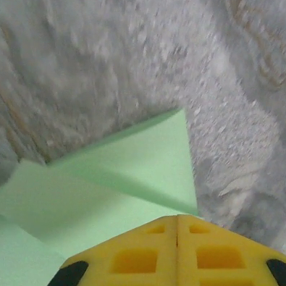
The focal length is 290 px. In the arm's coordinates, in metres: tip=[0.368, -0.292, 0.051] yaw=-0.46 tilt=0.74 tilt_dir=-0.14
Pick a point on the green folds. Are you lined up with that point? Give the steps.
Green folds: at (117, 182)
Where the gripper would land if lowered vertically: (126, 197)
Offset right in the picture ≈ -0.004 m
Offset up in the picture ≈ 0.007 m
Picture right, in the arm's axes = (cos(yaw), sin(yaw)) = (cos(-0.46), sin(-0.46)) = (0.896, -0.444)
Picture up, in the arm's axes = (-sin(yaw), cos(yaw)) = (0.444, 0.896)
Move = offset right × picture right + offset up × picture up = -0.004 × (0.896, -0.444) + 0.007 × (0.444, 0.896) = (0.000, 0.008) m
New position = tip + move = (0.368, -0.292) + (0.000, 0.008) = (0.368, -0.284) m
Distance to move = √(0.000² + 0.008²) = 0.008 m
Lined up (within 0.02 m)? 0.008 < 0.02, so yes
